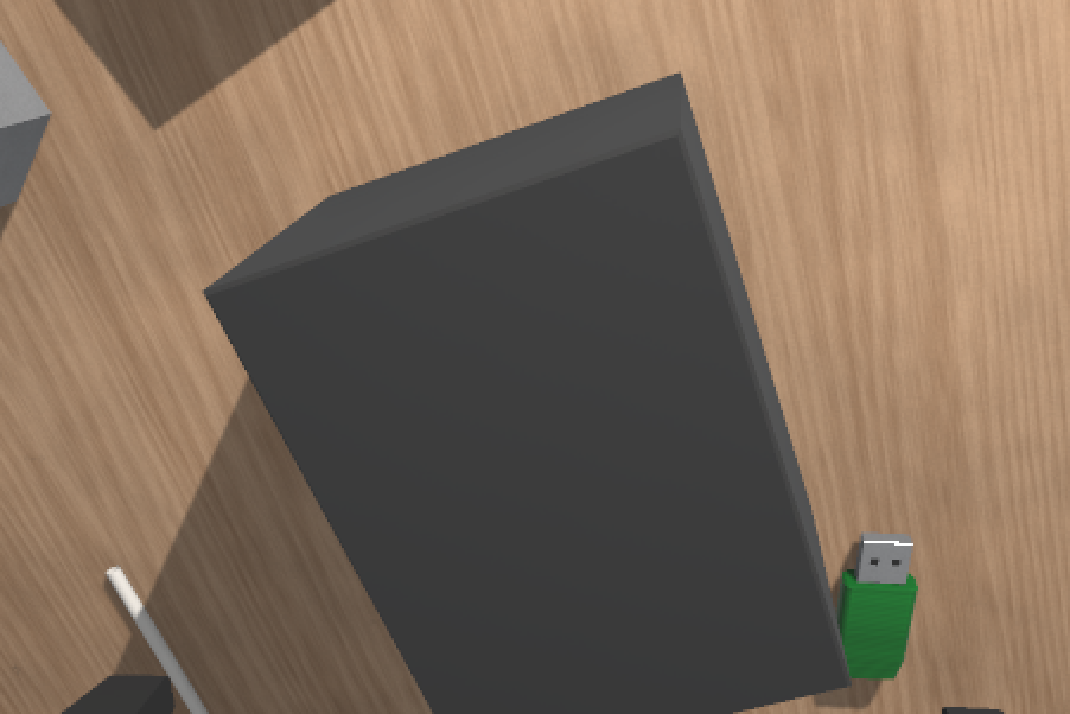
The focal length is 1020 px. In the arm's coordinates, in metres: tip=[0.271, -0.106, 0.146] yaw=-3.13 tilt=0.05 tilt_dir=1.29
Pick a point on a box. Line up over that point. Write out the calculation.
Box: at (549, 432)
Spot straight below the gripper: (587, 503)
Gap right in the picture ≈ -0.006 m
Gap up in the picture ≈ 0.013 m
Picture right, in the arm's axes = (cos(yaw), sin(yaw)) = (cos(-3.13), sin(-3.13)) = (-1.000, -0.012)
Picture up, in the arm's axes = (-sin(yaw), cos(yaw)) = (0.012, -1.000)
Move = gap right * picture right + gap up * picture up = -0.006 * (-1.000, -0.012) + 0.013 * (0.012, -1.000) = (0.006, -0.013) m
New position = tip + move = (0.271, -0.106) + (0.006, -0.013) = (0.277, -0.119) m
Length of the move = sqrt(0.006^2 + (-0.013)^2) = 0.014 m
Lined up already (within 0.02 m)? 0.014 < 0.02, so yes
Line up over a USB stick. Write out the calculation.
USB stick: at (876, 606)
Spot straight below the gripper: (587, 503)
Gap right in the picture ≈ 0.067 m
Gap up in the picture ≈ -0.060 m
Picture right, in the arm's axes = (cos(yaw), sin(yaw)) = (cos(-3.13), sin(-3.13)) = (-1.000, -0.012)
Picture up, in the arm's axes = (-sin(yaw), cos(yaw)) = (0.012, -1.000)
Move = gap right * picture right + gap up * picture up = 0.067 * (-1.000, -0.012) + (-0.060) * (0.012, -1.000) = (-0.068, 0.059) m
New position = tip + move = (0.271, -0.106) + (-0.068, 0.059) = (0.203, -0.047) m
Length of the move = sqrt((-0.068)^2 + 0.059^2) = 0.090 m
Lined up already (within 0.02 m)? 0.090 >= 0.02, so no
